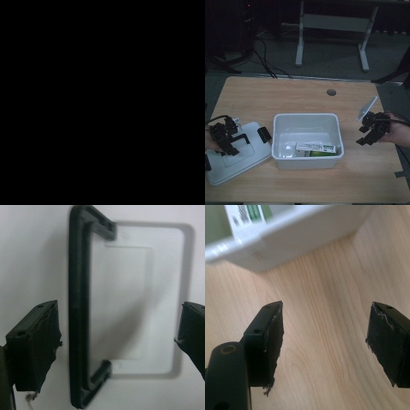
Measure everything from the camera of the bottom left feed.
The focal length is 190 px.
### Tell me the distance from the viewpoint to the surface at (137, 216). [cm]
around 12.2 centimeters

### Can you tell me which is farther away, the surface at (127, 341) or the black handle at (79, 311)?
the surface at (127, 341)

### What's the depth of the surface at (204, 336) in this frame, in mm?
around 81 millimeters

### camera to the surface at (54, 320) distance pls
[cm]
around 9.5 centimeters

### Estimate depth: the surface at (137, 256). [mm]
around 128 millimeters

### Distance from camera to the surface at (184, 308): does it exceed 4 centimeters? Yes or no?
yes

